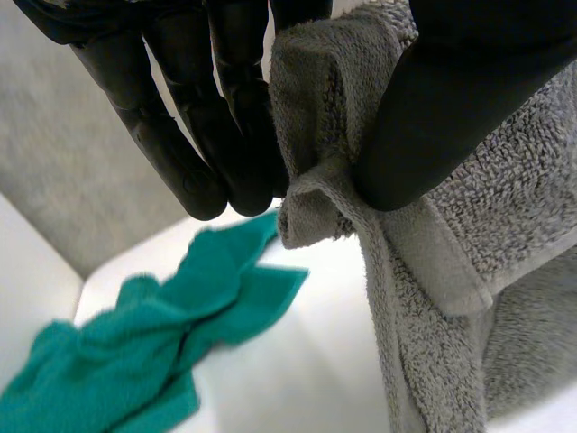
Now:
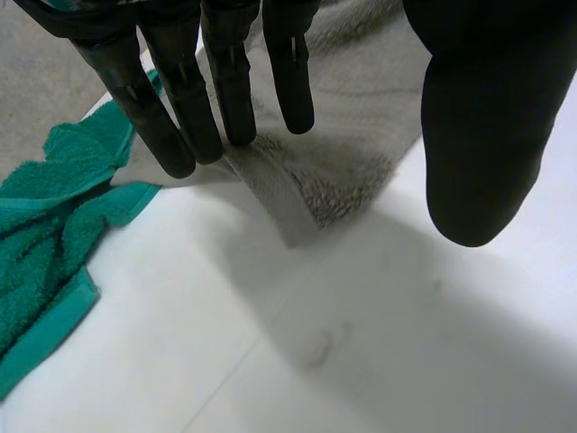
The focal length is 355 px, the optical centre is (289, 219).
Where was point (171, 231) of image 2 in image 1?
[273, 375]
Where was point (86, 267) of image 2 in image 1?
[191, 373]
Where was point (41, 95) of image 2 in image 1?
hidden
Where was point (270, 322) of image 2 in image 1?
out of view
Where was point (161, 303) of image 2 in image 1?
out of view
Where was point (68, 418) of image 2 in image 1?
out of view
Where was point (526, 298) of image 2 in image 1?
out of view
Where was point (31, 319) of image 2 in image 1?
[142, 407]
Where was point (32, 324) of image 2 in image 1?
[141, 411]
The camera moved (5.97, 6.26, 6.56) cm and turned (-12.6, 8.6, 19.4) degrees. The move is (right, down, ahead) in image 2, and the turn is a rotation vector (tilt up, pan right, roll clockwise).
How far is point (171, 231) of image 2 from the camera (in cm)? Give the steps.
In image 1: (273, 375)
Lens distortion: small
Corrected for the turn = (273, 375) rotated by (12.6, -8.6, -19.4) degrees = (260, 296)
Disparity in x = 260 - 171 = 89 px
Pixels from centre = 260 - 289 = -29 px
Depth = (focal length * move right - pixels from centre * move ahead) / disparity = (355 * 5.97 - (-29) * 6.56) / 89 = (2119.35 - (-190.24)) / 89 = 2309.59 / 89 = 26.0 cm
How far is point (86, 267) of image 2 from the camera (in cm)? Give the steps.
In image 1: (191, 373)
Lens distortion: small
Corrected for the turn = (191, 373) rotated by (12.6, -8.6, -19.4) degrees = (185, 324)
Disparity in x = 185 - 86 = 99 px
Pixels from centre = 185 - 289 = -104 px
Depth = (focal length * move right - pixels from centre * move ahead) / disparity = (355 * 5.97 - (-104) * 6.56) / 99 = (2119.35 - (-682.24)) / 99 = 2801.59 / 99 = 28.3 cm
